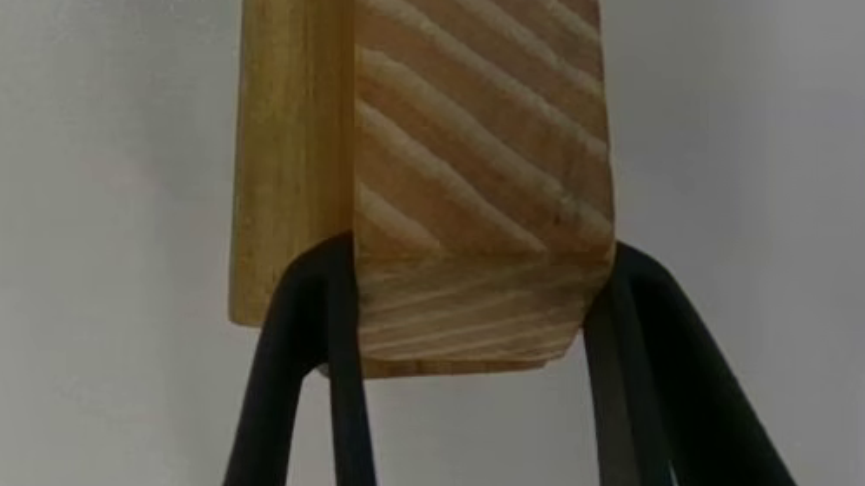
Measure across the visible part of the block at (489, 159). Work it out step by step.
Physical size ≈ 2.4 cm
Opposite edges: (351, 163), (608, 156)
Size in pixels = sqrt((608 - 351)^2 + (163 - 156)^2) = 257 px
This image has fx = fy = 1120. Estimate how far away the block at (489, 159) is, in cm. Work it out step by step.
Depth = focal length * physical size / size in pixels = 1120 * 2.4 / 257 = 10.5 cm
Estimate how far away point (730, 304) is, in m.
0.189
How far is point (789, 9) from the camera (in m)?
0.170
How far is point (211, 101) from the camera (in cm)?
17.0
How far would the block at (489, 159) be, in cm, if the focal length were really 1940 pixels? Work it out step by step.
Depth = focal length * physical size / size in pixels = 1940 * 2.4 / 257 = 18.1 cm
